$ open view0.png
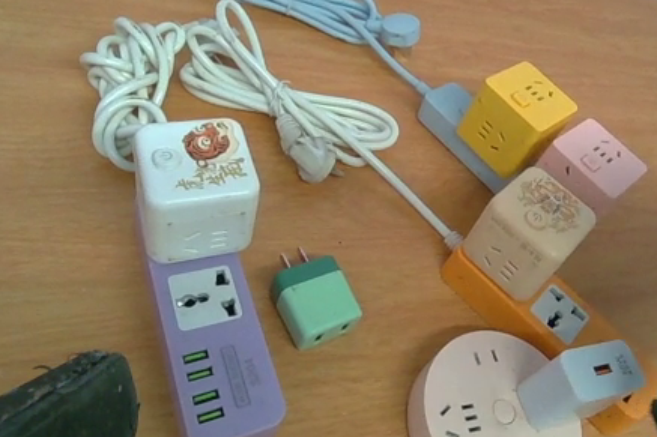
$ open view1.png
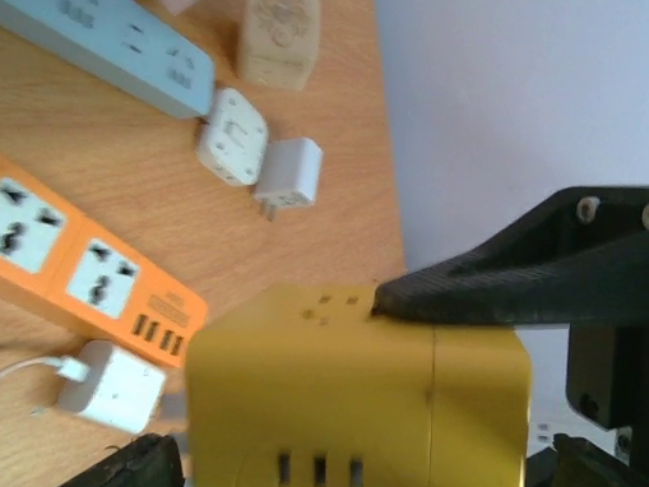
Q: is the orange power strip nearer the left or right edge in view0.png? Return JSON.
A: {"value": "right"}
